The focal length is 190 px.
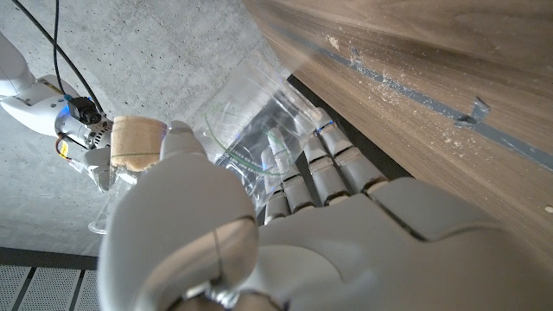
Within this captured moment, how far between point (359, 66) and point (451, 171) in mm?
199

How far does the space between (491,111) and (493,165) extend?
75 mm

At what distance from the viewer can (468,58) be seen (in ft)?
0.498

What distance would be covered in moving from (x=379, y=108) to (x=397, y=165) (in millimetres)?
197

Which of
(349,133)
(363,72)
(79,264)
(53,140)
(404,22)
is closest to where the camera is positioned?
(404,22)

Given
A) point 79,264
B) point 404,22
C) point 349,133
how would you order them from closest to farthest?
1. point 404,22
2. point 349,133
3. point 79,264

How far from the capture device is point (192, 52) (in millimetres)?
770

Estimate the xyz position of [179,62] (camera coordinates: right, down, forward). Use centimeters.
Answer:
(-37.4, -36.2, 77.4)

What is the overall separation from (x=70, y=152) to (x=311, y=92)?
71.6 cm

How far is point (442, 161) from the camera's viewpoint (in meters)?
0.284

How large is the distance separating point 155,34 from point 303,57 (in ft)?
1.833

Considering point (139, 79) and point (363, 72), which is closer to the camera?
point (363, 72)

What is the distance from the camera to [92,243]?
1.161 m

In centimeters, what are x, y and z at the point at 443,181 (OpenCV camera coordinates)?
(29.0, 3.3, 32.5)

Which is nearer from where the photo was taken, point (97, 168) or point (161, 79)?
point (97, 168)

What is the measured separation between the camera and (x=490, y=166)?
0.210 meters

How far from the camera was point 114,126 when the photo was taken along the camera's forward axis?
22.3 centimetres

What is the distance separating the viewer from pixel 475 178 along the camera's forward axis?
24.6 centimetres

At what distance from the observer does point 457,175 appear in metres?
0.278

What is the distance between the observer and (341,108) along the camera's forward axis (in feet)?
1.835

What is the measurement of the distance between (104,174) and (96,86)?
70.6cm

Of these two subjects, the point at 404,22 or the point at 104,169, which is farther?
the point at 104,169

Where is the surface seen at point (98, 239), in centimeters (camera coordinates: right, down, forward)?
(-104.9, 44.0, 116.4)
